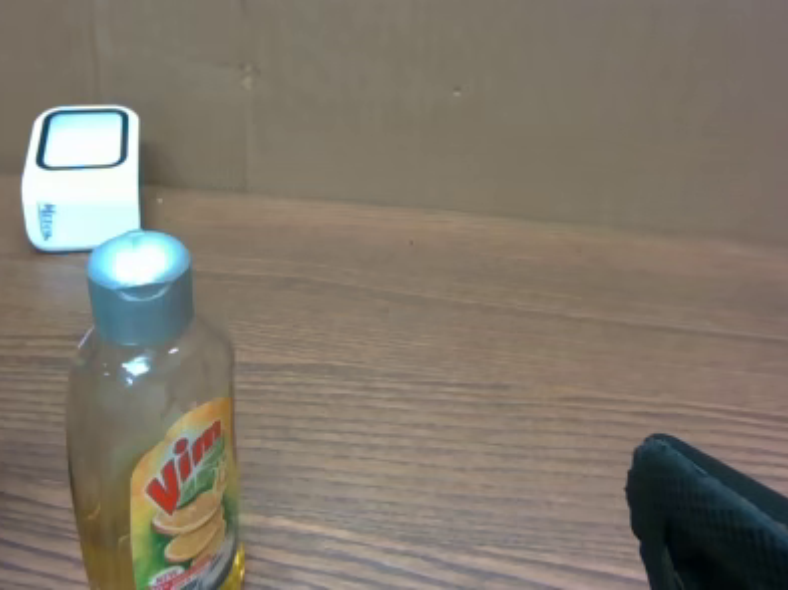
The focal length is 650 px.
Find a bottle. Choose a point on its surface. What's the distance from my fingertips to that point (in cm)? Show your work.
Where the fingertips would meet: pixel (317, 465), depth ≈ 9.5 cm
Bottle: pixel (149, 392), depth ≈ 19.7 cm
Ahead = object depth - fingertip depth = 19.7 - 9.5 = 10.2 cm
Right of the fingertips ≈ -5.1 cm
Down from the fingertips ≈ 1.6 cm
Straight-line distance = √(ahead² + right² + down²) = √(10.2² + (-5.1)² + 1.6²) = 11.5 cm
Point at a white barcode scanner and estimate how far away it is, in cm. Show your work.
Location: (81, 209)
Edge pixels: (22, 180), (136, 177)
Span in the image = √((136 - 22)² + (180 - 177)²) = 114 px
Actual span ≈ 8.8 cm
Depth = focal length · actual span / span in the image = 650 · 8.8 / 114 = 50.2 cm
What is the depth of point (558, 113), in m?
0.572
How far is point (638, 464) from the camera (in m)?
0.093
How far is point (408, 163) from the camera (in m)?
0.615
